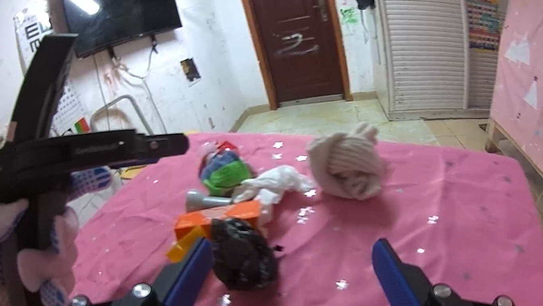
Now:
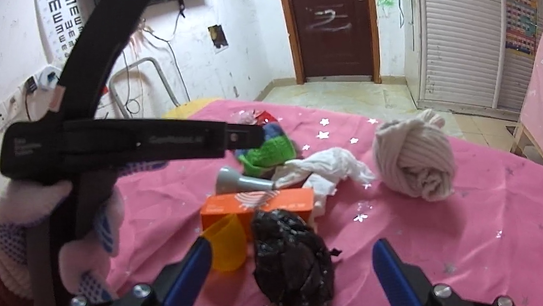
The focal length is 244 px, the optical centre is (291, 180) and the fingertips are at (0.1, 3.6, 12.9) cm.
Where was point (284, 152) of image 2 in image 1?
[240, 174]
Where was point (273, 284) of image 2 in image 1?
[224, 270]
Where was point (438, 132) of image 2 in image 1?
[360, 140]
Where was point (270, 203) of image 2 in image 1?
[226, 214]
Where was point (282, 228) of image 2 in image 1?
[229, 228]
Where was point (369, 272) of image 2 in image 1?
[309, 263]
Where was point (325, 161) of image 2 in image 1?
[271, 177]
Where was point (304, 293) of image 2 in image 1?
[244, 274]
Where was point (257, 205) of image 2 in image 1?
[217, 217]
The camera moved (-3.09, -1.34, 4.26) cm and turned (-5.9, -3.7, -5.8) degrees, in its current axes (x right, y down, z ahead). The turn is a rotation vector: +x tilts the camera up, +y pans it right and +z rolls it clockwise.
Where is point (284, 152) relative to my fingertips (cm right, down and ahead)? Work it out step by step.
In image 1: (240, 174)
Lens distortion: small
Without the rotation = (240, 174) rotated by (5.9, 3.7, 5.8) degrees = (258, 145)
Shift in x = 258 - 284 = -26 px
Pixels from centre = 258 - 291 = -33 px
Depth = (focal length · move right - pixels from centre · move ahead) / shift = (244 · (-3.09) - (-33) · 4.26) / (-26) = (-753.96 - (-140.58)) / (-26) = -613.38 / (-26) = 23.6 cm
Right of the camera = (x - centre x) · depth / focal length = (284 - 291) · 23.6 / 244 = -0.7 cm
Down from the camera = (y - centre y) · depth / focal length = (152 - 180) · 23.6 / 244 = -2.7 cm
From the fingertips = (right, down, depth) - fingertips = (-0.7, -2.7, 23.6) - (0.1, 3.6, 12.9) = (-0.8, -6.3, 10.7) cm
Would closing now pinch that exact spot? no
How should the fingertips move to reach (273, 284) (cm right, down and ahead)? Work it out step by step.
In image 1: (224, 270)
Lens distortion: small
Without the rotation = (224, 270) rotated by (5.9, 3.7, 5.8) degrees = (235, 235)
Shift in y = 235 - 284 = -49 px
Pixels from centre = 235 - 180 = 55 px
Depth = (focal length · move down - pixels from centre · move ahead) / shift = (244 · (-1.34) - 55 · 4.26) / (-49) = (-326.96 - 234.3) / (-49) = -561.26 / (-49) = 11.5 cm
Right of the camera ≈ -0.9 cm
Down from the camera ≈ 5.2 cm
From the fingertips = (right, down, depth) - fingertips = (-0.9, 5.2, 11.5) - (0.1, 3.6, 12.9) = (-1.0, 1.6, -1.4) cm
Would closing now pinch that exact spot? maybe
